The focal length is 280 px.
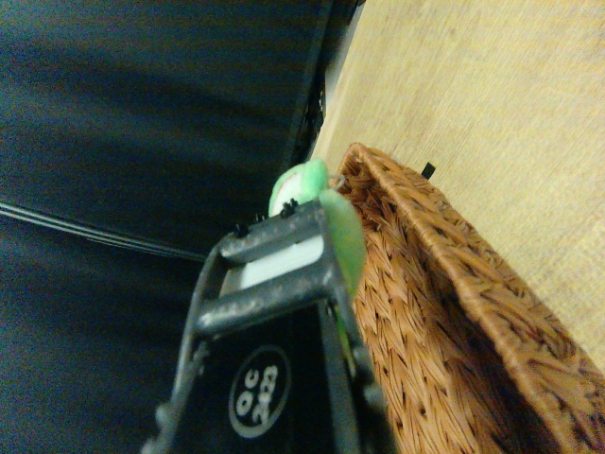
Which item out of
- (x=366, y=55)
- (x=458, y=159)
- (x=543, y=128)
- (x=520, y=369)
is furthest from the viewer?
(x=366, y=55)

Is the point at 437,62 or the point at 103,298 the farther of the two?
the point at 103,298

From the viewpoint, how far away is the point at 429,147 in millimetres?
272

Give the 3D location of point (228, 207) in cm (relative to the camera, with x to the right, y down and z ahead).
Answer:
(-13.0, -0.9, 68.8)

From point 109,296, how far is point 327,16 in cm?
79.0

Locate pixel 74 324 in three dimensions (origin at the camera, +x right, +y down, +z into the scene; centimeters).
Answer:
(-44.0, 24.1, 59.4)

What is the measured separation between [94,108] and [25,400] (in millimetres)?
611

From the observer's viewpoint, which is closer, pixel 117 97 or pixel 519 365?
pixel 519 365

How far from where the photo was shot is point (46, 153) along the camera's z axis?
0.558m

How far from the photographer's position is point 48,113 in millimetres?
536

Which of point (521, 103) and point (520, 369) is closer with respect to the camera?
point (520, 369)

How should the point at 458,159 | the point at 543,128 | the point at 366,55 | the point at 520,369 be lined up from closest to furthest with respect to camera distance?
the point at 520,369 < the point at 543,128 < the point at 458,159 < the point at 366,55

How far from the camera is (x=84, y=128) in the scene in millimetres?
560

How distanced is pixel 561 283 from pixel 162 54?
0.659 meters

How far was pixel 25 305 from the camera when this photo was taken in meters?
0.566

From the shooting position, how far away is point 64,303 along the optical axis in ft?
1.959

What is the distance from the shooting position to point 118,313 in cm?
63.3

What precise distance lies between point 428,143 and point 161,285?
652 millimetres

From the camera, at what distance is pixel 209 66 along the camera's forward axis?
0.569 m

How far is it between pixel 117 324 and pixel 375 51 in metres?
0.764

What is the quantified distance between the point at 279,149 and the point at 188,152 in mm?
211

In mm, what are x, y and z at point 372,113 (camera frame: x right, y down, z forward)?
(142, -149, 410)

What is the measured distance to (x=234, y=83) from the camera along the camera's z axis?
1.943 feet
